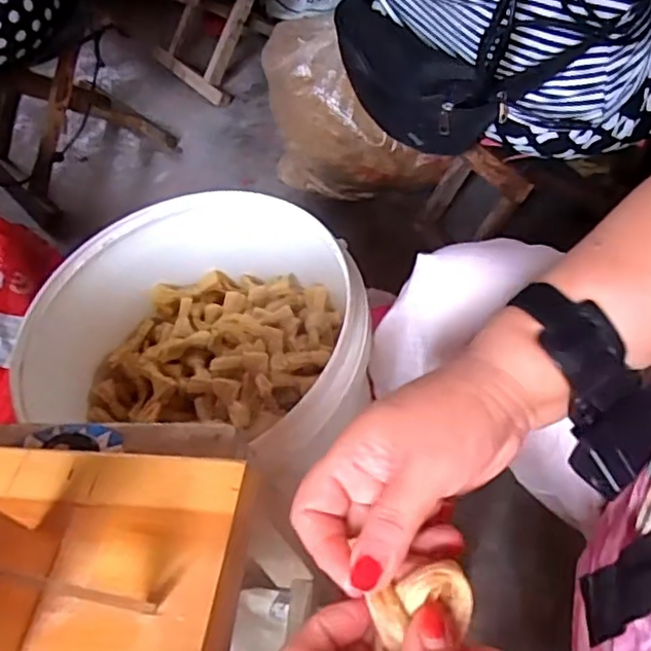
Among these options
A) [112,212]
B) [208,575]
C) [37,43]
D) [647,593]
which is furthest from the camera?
[112,212]

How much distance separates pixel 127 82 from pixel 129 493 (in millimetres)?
1206

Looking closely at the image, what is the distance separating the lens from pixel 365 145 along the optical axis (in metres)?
0.904

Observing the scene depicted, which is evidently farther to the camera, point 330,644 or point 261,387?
point 261,387

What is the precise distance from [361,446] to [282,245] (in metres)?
0.413

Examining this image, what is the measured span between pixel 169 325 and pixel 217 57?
0.785 m

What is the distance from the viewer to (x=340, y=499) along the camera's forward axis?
0.317 metres

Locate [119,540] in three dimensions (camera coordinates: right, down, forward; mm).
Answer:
(-97, 101, 359)

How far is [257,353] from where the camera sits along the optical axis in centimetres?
65.6

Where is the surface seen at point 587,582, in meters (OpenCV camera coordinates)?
(0.141, 0.134, 0.350)

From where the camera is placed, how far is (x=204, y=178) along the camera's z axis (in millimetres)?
1187

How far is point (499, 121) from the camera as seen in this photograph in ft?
2.133

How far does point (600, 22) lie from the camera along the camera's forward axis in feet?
1.785

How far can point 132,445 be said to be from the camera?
417mm

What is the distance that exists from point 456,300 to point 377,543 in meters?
0.184

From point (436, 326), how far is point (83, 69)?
1243mm

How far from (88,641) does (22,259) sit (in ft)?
2.295

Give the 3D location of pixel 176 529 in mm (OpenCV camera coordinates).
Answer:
(-70, 97, 356)

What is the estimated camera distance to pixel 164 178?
3.998 ft

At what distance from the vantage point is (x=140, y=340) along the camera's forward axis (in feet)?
2.401

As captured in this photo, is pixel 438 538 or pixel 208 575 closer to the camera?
pixel 438 538

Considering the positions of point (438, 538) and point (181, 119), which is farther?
point (181, 119)

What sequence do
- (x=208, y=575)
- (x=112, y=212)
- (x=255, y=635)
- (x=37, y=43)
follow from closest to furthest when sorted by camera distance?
(x=208, y=575) → (x=255, y=635) → (x=37, y=43) → (x=112, y=212)
